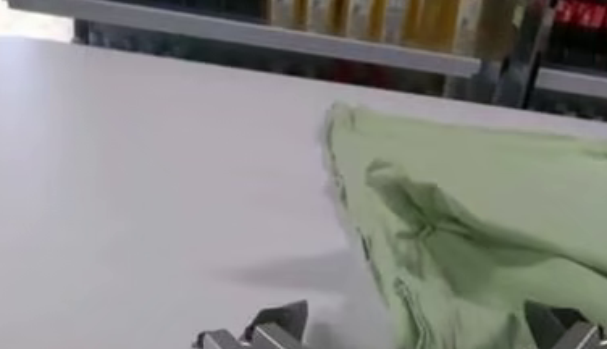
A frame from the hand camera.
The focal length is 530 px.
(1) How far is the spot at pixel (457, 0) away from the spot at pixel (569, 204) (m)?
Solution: about 0.77 meters
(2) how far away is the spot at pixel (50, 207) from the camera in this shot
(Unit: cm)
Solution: about 30 centimeters
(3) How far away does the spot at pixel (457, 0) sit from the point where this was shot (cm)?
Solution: about 102 centimeters
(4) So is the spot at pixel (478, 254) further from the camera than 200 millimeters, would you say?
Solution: yes
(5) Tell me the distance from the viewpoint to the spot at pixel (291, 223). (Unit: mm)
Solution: about 308 millimeters
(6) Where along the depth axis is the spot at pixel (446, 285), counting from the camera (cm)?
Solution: about 26 centimeters
